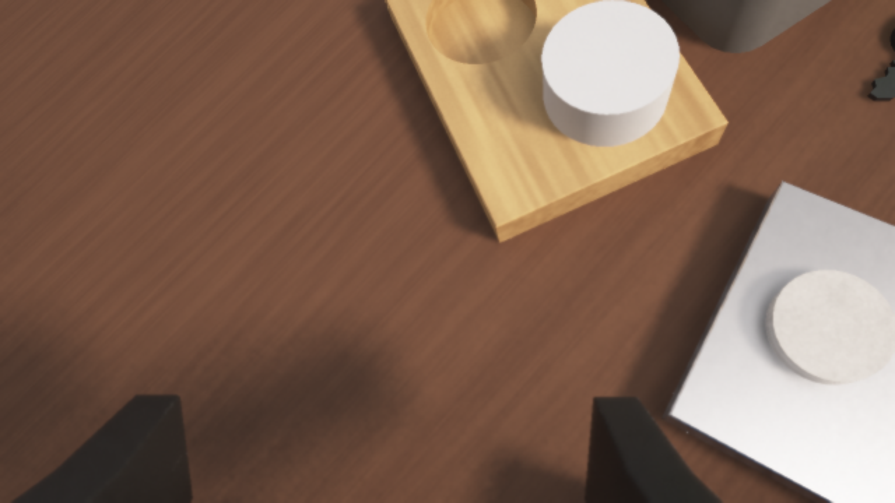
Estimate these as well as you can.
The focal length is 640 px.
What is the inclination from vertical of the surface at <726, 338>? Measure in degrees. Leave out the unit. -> 90
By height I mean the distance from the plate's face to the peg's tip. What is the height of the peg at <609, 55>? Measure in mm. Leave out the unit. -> 19
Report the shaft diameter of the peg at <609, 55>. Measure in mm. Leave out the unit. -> 38
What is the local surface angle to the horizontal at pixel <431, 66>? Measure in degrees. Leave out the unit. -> 0
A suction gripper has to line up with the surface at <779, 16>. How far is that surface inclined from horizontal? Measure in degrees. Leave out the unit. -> 90
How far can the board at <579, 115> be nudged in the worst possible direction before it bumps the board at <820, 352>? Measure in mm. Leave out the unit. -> 23
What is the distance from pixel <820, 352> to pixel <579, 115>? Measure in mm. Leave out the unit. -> 88
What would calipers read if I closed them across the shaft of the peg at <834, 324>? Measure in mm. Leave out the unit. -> 29
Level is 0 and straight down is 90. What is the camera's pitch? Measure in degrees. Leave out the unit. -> 69
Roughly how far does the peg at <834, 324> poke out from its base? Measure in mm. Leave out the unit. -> 6
